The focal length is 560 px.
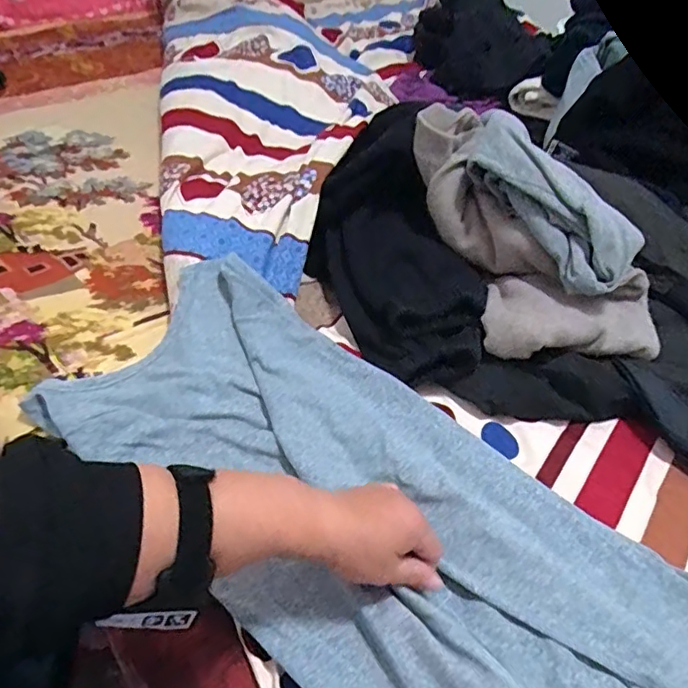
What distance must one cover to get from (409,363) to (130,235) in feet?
1.67

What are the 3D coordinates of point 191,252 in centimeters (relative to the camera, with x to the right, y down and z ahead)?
(-19.5, -11.8, 71.3)

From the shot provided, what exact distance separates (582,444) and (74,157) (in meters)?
1.03

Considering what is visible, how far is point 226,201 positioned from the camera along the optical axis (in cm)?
78.8

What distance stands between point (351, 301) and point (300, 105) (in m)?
0.63

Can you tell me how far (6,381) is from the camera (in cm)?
60.1

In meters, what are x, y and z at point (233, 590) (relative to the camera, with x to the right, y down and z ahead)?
(-0.084, 0.188, 0.424)

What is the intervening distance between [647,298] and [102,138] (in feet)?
3.49

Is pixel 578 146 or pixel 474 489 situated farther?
pixel 578 146

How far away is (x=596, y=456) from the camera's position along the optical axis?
0.55 meters

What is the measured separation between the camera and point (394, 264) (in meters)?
0.66

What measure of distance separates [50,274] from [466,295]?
54.9 cm

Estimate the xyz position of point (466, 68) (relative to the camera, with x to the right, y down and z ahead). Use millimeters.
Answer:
(271, -606, 1225)

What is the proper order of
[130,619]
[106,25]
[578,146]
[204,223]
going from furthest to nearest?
[106,25] > [578,146] > [204,223] > [130,619]

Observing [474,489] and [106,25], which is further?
[106,25]

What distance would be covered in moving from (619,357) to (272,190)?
1.588 ft

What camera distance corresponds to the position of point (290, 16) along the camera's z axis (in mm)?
1347

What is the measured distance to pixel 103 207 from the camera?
916 mm

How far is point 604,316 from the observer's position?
58.4 cm

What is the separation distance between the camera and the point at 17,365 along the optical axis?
61.6 centimetres

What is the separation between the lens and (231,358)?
0.60 m

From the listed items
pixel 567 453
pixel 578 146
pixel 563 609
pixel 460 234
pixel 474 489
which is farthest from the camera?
pixel 578 146

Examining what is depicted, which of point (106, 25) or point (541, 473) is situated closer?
point (541, 473)
